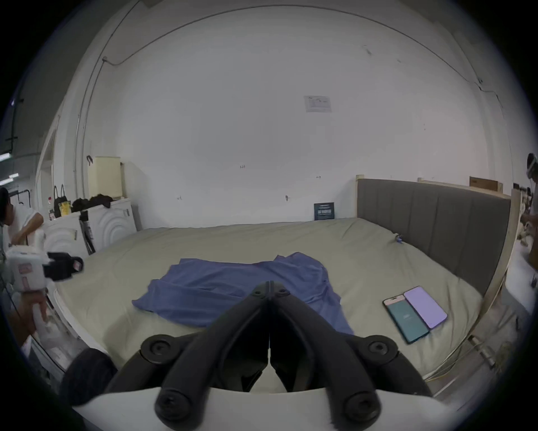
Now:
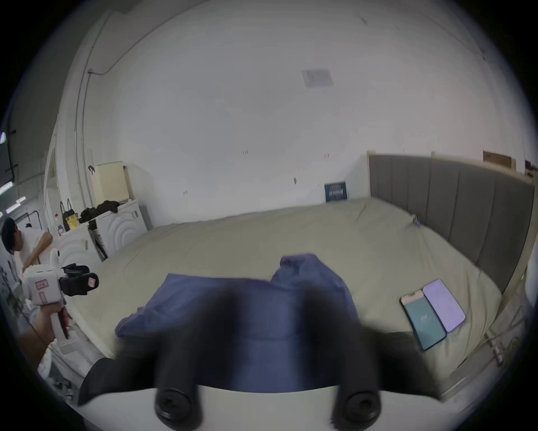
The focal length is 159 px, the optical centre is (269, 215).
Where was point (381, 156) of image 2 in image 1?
[369, 180]
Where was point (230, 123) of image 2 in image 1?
[232, 136]
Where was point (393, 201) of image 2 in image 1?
[377, 221]
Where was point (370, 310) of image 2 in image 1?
[356, 311]
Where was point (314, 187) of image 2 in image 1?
[304, 206]
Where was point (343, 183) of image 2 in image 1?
[331, 204]
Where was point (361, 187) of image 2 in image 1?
[348, 208]
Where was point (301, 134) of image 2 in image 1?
[297, 154]
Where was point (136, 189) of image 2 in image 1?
[130, 188]
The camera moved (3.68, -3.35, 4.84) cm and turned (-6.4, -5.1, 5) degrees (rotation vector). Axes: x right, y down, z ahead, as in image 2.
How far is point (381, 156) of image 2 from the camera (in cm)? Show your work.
Same point in image 1: (369, 180)
Lens distortion: too large to triangulate
Estimated depth: about 80.0 cm
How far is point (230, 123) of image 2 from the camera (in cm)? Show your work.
Same point in image 1: (232, 136)
Lens distortion: too large to triangulate
Estimated depth: about 109.1 cm
